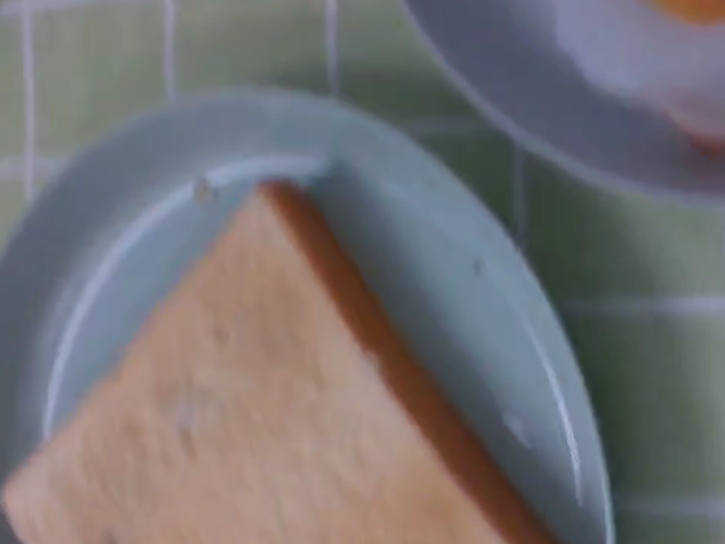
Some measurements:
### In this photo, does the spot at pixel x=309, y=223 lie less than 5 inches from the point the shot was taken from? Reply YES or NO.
NO.

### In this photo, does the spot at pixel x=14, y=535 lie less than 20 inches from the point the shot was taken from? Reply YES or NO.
YES.

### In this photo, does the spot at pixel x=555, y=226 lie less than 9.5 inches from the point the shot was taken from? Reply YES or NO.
NO.

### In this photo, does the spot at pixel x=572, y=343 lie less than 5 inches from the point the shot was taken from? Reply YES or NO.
NO.

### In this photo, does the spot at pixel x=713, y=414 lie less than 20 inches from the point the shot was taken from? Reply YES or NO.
YES.

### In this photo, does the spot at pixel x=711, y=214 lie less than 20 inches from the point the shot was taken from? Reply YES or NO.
YES.

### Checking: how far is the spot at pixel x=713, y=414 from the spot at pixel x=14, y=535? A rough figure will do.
8 inches.

